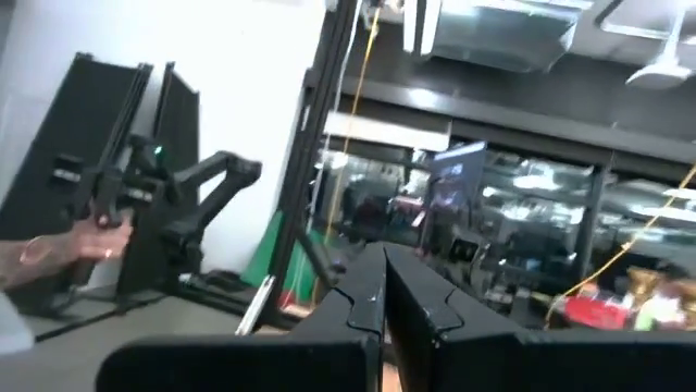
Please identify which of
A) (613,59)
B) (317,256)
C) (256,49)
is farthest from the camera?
(613,59)

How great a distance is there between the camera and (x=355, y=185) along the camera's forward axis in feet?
11.052

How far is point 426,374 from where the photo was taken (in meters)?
0.065

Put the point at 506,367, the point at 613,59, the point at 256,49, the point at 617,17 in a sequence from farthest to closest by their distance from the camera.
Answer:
the point at 613,59 > the point at 617,17 > the point at 256,49 > the point at 506,367

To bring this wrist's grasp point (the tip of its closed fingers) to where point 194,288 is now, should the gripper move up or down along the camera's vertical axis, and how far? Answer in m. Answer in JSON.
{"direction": "down", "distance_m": 0.203}

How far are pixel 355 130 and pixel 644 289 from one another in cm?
255.7

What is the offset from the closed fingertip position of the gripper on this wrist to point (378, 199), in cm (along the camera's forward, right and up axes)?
(321.9, 21.6, -0.3)

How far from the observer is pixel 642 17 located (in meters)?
2.546

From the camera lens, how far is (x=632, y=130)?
3112 millimetres

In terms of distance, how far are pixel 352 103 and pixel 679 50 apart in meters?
2.601

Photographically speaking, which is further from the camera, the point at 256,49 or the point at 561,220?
the point at 561,220

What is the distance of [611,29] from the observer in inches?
108.89

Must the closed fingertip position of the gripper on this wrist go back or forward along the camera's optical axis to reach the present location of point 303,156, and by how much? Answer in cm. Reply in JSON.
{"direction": "forward", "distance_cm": 66.4}

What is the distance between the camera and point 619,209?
127.36 inches

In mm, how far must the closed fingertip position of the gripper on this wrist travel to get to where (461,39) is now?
3236

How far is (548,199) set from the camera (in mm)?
3346

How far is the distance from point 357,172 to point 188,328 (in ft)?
9.036

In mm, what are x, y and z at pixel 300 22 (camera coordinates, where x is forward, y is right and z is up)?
(2364, -366, 1178)

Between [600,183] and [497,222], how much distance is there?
99.2cm

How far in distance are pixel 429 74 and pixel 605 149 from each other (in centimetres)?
173.0

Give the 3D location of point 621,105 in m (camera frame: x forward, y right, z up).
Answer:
(3.127, 2.387, 0.827)

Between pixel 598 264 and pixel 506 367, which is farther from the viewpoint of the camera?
pixel 598 264

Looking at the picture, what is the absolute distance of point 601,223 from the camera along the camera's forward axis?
325.3cm

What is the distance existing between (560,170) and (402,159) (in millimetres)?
1500

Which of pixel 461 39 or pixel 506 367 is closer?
pixel 506 367

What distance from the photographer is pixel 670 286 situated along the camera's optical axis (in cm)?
231.1

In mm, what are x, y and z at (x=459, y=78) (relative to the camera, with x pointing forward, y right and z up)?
(3296, 979, 1110)
